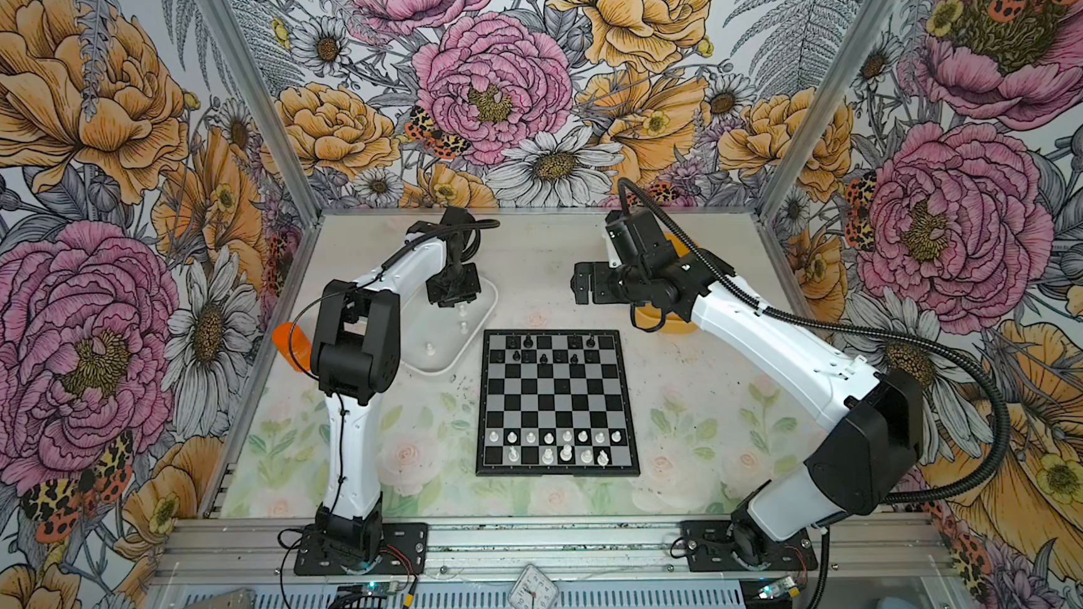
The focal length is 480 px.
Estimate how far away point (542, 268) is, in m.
1.135
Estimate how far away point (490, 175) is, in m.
1.201
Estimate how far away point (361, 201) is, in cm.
126.9
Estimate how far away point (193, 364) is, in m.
0.827
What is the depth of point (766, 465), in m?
0.840
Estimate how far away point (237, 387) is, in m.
0.956
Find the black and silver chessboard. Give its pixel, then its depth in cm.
(565, 409), 88.8 cm
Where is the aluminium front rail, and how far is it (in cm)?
(616, 549), 76.6 cm
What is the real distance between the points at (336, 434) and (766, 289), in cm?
97.4
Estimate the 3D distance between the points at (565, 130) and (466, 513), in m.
0.807
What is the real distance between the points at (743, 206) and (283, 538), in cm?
126.4
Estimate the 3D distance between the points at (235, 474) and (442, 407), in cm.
36.8
